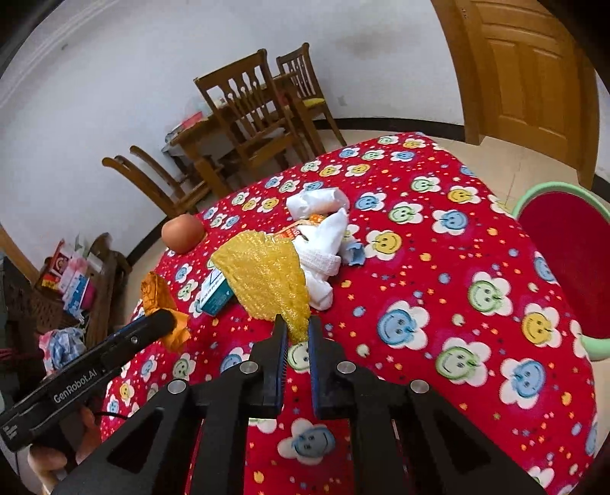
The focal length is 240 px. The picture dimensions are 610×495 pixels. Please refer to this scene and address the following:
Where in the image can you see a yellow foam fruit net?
(267, 275)

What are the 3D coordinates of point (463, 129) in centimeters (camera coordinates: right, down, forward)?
(109.1, -87.2, 110.1)

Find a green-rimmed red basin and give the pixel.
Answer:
[564,266]

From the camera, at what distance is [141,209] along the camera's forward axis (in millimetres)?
2029

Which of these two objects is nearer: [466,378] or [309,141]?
[466,378]

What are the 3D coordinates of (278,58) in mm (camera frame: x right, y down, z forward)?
(-177, -1654, 1396)

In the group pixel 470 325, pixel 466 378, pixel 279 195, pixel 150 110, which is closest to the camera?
pixel 466 378

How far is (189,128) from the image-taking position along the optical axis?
0.924 metres

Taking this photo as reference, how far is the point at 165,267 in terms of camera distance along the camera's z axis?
386 millimetres

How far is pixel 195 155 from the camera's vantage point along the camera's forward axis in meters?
1.032

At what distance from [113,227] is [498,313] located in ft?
9.040

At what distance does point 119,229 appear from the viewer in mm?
1928

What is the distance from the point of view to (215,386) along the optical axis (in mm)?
66

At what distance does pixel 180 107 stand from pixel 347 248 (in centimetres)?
248.1

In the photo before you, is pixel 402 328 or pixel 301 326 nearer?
pixel 301 326

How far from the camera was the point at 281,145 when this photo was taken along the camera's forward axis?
120.1 centimetres

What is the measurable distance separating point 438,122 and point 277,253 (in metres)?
1.755

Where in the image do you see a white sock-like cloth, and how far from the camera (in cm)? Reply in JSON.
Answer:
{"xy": [323, 251], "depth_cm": 18.2}

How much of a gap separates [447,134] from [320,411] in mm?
1818

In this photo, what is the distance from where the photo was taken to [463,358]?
11.5cm
